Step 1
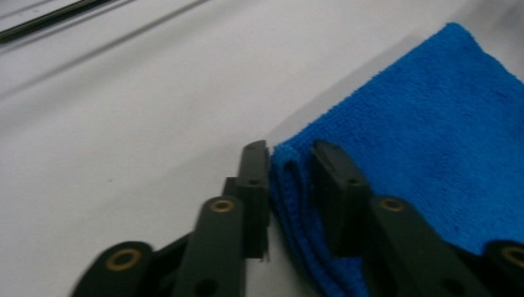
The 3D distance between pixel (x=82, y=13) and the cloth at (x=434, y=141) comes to 6.9 inches.
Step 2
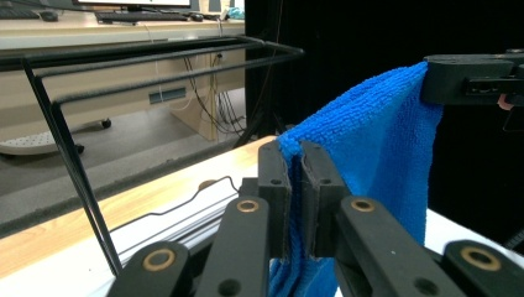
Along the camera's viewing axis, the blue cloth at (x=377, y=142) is 5.8 inches out.
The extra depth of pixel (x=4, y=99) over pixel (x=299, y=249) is 37.2 inches.
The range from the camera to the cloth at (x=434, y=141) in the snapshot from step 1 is 4.6 inches.
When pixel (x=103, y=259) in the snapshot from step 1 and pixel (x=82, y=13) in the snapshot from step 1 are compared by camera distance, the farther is pixel (x=82, y=13) in the snapshot from step 1.
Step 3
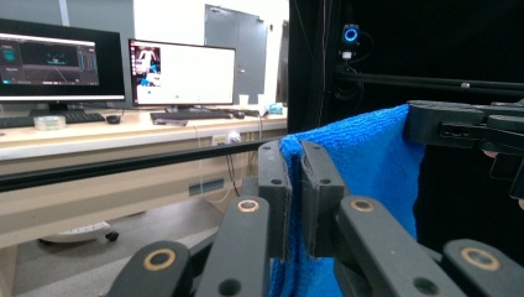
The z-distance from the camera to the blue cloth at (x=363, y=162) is 5.9 inches.
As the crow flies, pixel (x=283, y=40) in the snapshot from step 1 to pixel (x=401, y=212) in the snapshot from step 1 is 4.4 inches.
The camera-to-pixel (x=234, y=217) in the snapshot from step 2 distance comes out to 2.6 inches.
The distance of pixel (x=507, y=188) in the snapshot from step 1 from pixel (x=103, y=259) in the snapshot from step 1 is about 5.8 inches.
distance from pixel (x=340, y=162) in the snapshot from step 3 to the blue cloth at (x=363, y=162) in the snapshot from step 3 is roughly 1.1 inches
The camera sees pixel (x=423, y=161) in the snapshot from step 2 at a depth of 6.8 inches.
